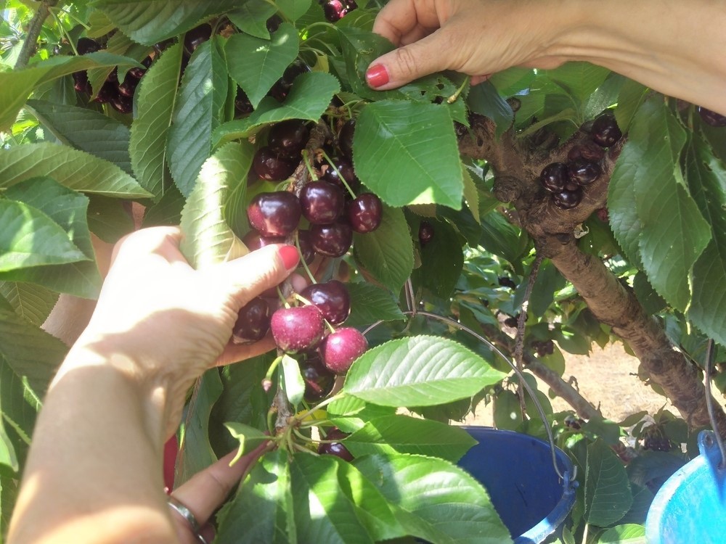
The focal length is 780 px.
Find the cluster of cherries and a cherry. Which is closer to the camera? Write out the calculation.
Cluster of cherries: at (581, 164), depth ≈ 56.4 cm
Cherry: at (274, 213), depth ≈ 40.8 cm
Depths: 40.8 < 56.4
Closer to the camera: cherry
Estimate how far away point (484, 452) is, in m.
0.65
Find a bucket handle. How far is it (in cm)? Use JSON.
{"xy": [507, 360], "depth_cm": 54.6}
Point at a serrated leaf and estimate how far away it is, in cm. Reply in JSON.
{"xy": [666, 205], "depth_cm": 47.4}
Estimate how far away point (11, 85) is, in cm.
39.3
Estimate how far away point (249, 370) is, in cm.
48.7
